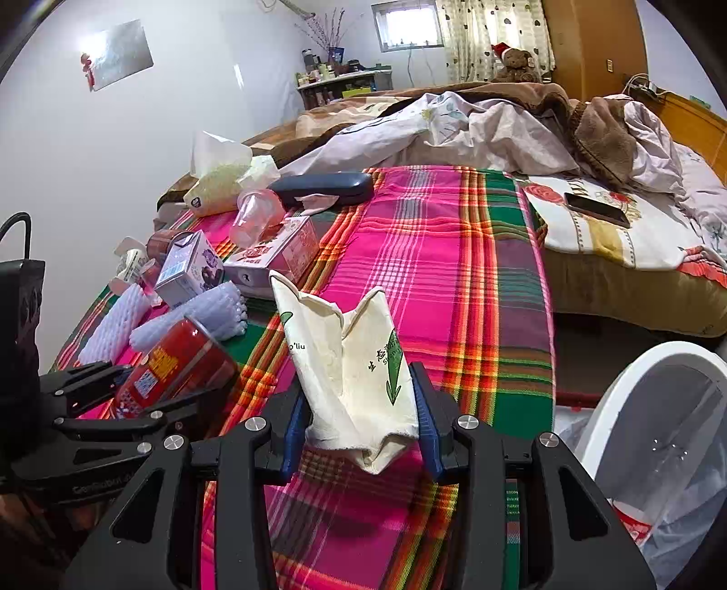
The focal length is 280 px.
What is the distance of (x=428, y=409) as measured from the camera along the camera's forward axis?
8.4cm

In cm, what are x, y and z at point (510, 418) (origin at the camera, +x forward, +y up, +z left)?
(11.7, -5.9, -7.8)

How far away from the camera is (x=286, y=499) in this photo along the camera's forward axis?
0.112 metres

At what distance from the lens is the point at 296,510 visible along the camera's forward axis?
0.351ft

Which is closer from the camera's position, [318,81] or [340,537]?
[340,537]

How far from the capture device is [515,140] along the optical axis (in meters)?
0.491

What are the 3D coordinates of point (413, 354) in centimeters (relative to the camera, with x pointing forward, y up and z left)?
(15.7, -3.0, -3.3)

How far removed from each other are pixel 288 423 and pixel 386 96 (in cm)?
162.1

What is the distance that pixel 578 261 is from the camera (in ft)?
1.186

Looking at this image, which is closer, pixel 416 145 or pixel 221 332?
pixel 221 332

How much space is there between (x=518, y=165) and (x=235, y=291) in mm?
651

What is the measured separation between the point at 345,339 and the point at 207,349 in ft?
0.266

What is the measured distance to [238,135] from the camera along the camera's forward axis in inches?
58.79

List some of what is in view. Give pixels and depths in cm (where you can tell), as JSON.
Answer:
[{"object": "white bin", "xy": [636, 386]}, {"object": "crushed cream paper cup", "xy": [350, 354], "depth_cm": 12.2}]

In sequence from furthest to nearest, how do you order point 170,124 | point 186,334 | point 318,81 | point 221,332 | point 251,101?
point 318,81 > point 251,101 > point 170,124 > point 221,332 > point 186,334

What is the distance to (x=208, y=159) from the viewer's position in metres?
0.325

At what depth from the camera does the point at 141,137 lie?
2.992 feet
